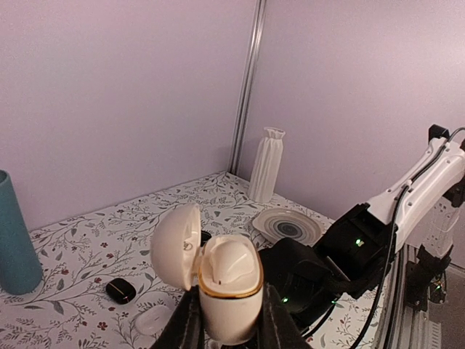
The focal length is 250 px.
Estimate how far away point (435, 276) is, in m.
0.433
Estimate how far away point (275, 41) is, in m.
0.821
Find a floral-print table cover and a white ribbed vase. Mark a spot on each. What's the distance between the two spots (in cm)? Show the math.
Floral-print table cover: pixel (92, 249), depth: about 46.8 cm
White ribbed vase: pixel (267, 159), depth: about 75.6 cm
Gap in the image plane: about 46.2 cm
Depth gap = 75.6 - 46.8 = 28.8 cm
Total distance = sqrt(gap in the image plane^2 + depth gap^2) = sqrt(46.2^2 + 28.8^2) = 54.4 cm
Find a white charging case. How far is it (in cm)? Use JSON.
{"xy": [227, 267], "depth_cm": 7.4}
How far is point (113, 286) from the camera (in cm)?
36.9
